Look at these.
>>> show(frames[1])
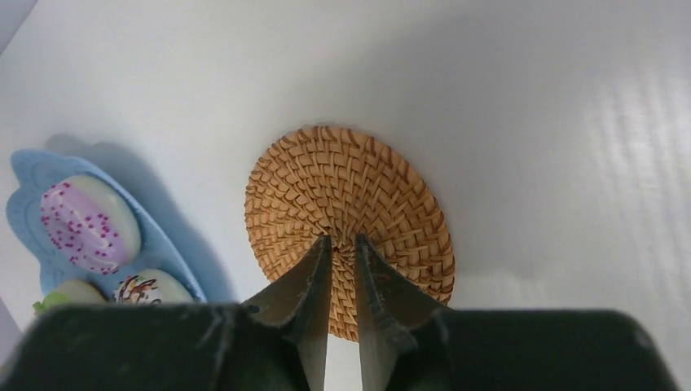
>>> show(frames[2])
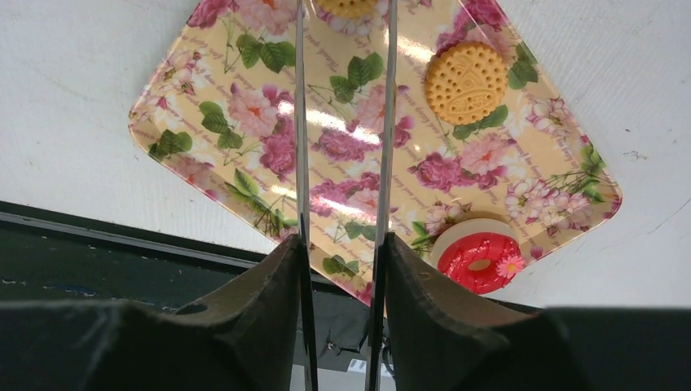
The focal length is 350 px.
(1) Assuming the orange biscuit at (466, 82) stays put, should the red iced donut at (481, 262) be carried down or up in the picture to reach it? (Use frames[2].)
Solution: up
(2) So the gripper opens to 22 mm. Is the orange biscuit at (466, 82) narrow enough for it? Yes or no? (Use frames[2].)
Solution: no
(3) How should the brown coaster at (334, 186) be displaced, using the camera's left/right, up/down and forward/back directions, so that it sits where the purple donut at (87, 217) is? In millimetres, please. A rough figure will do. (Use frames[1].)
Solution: 153 mm to the left, 17 mm down, 63 mm forward
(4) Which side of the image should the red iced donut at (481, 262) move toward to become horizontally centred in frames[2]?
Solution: left
